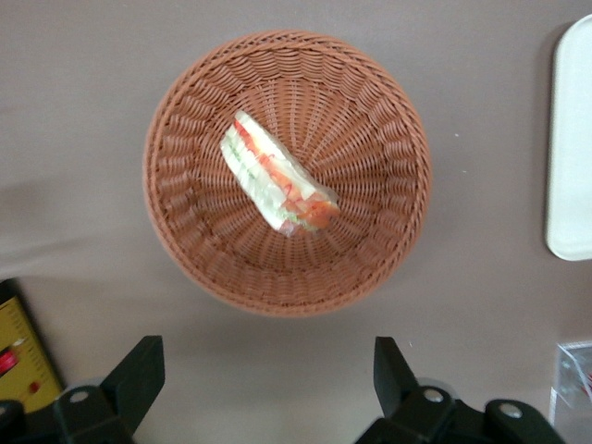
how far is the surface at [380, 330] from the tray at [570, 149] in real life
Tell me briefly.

12.1 inches or so.

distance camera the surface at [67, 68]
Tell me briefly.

Around 15.3 inches.

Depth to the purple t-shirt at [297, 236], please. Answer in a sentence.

The camera can't see the purple t-shirt from here.

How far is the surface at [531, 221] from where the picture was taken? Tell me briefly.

16.8 inches or so.

